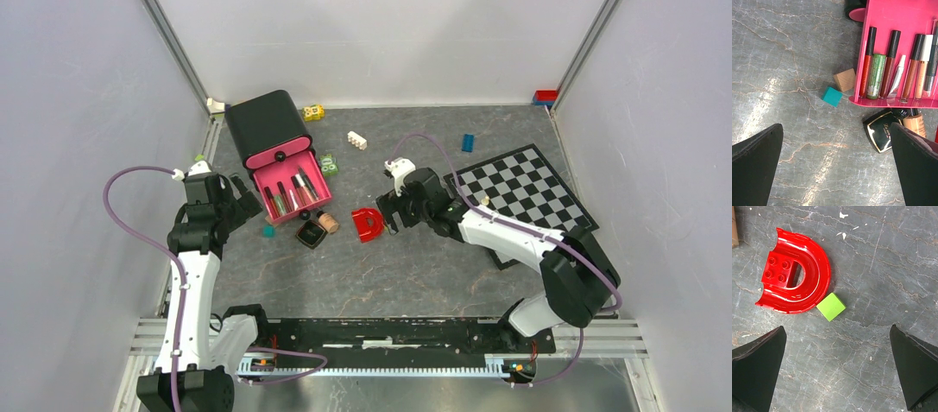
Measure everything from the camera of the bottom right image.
finger-to-green cube at <831, 306> gap: 7 cm
